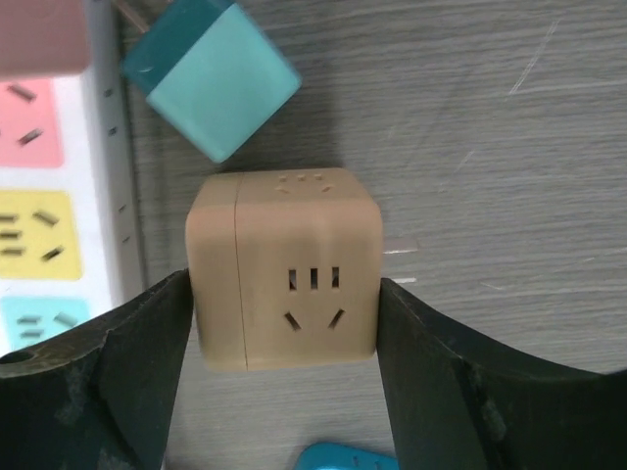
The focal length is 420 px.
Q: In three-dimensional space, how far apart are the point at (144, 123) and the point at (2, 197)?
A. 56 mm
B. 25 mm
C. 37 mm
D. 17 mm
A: A.
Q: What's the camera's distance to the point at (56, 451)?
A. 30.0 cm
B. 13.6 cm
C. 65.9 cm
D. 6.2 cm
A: D.
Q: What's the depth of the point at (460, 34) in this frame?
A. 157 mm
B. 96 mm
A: A.
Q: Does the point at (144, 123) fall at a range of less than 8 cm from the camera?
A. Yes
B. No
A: B.
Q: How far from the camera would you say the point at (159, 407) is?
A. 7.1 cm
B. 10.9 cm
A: B.
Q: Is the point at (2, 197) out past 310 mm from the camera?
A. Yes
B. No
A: B.
